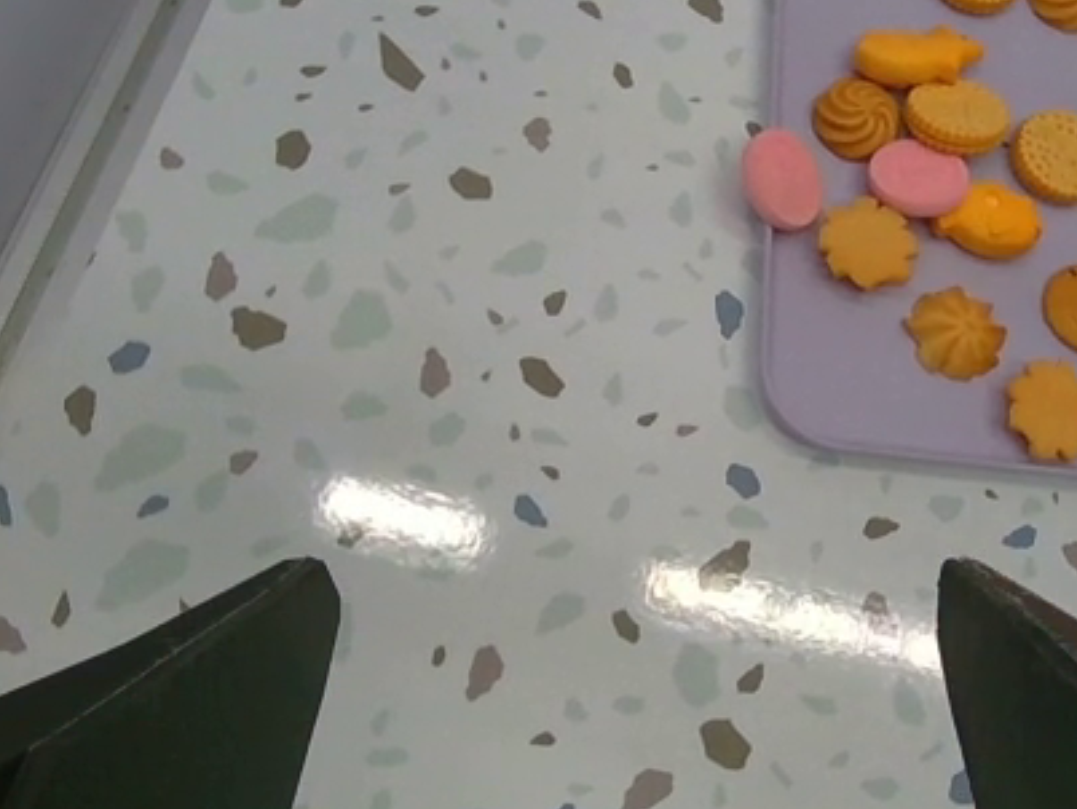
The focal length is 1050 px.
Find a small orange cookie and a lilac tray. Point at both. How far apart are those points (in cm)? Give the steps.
Small orange cookie: at (866, 237), depth ≈ 45.1 cm
Lilac tray: at (847, 387), depth ≈ 44.4 cm
Difference in the image plane ≈ 6.6 cm
Depth difference = 45.1 - 44.4 = 0.7 cm
Straight-line distance = sqrt(difference in the image plane^2 + depth difference^2) = sqrt(6.6^2 + 0.7^2) = 6.6 cm
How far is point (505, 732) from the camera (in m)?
0.381
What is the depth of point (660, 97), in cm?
47.5
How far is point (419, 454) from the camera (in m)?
0.408
